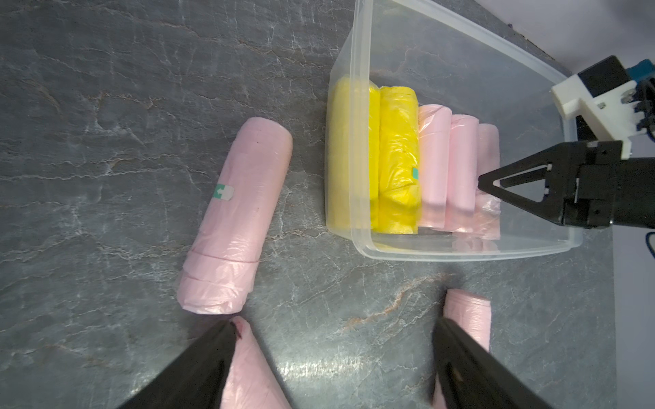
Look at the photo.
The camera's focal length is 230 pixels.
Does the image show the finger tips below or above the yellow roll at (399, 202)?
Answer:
below
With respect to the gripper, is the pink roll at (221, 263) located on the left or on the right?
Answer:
left
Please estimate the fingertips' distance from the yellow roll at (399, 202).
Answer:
about 15.0 centimetres
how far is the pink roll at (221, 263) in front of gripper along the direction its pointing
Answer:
about 6.2 centimetres
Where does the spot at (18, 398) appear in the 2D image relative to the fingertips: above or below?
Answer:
below
